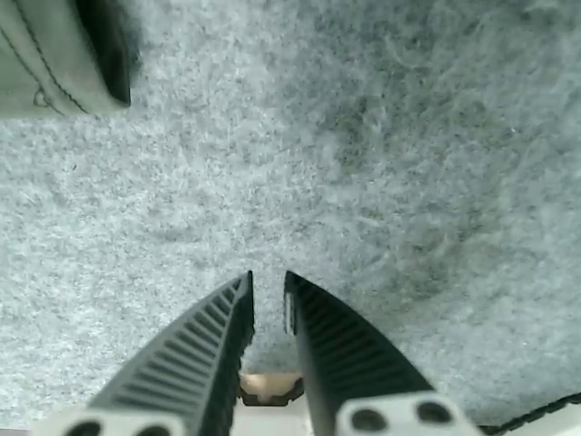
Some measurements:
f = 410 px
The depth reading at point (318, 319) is 10.9 cm.
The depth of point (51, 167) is 14.3 cm.
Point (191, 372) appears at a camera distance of 8.8 cm.
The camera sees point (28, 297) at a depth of 19.1 cm.
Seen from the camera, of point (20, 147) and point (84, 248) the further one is point (84, 248).
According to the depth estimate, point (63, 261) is 17.6 cm from the camera.
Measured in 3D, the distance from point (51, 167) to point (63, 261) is 5.0 cm.
